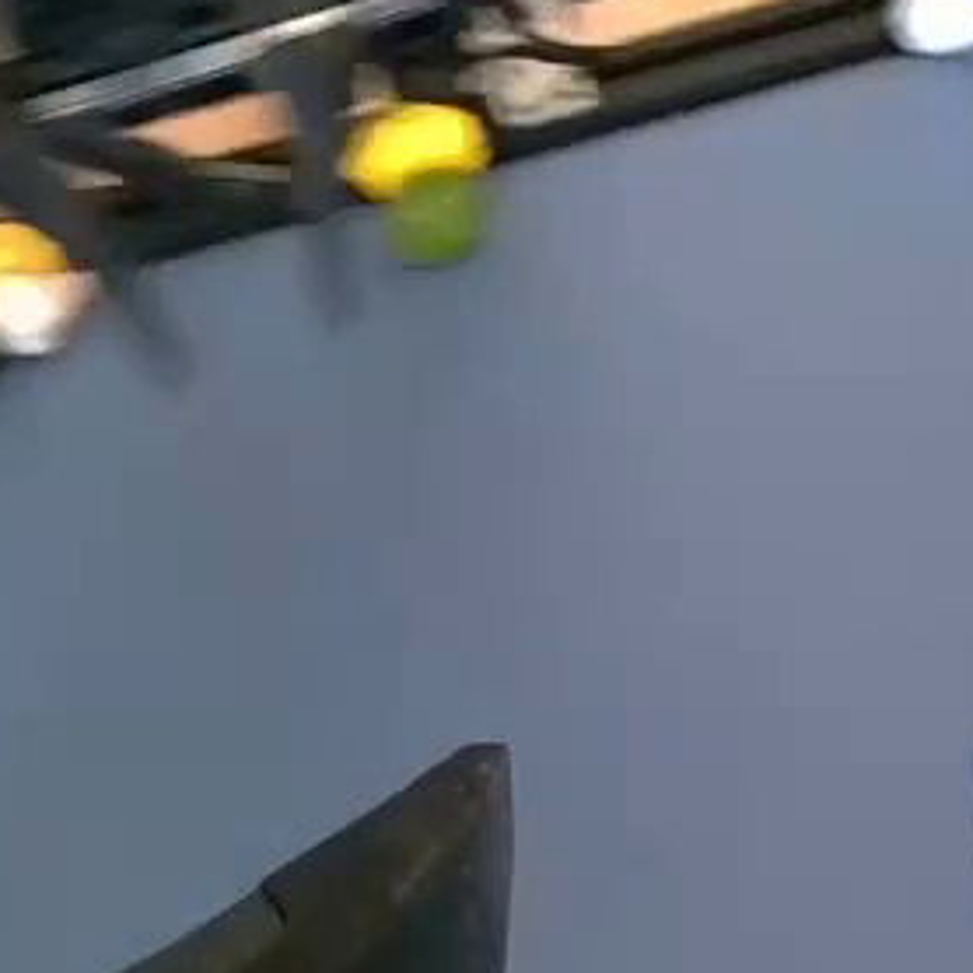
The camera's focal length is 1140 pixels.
[INFO] the far-edge lime grasp width (m): 0.052
[INFO] depth reading for the far-edge lime (m): 0.603
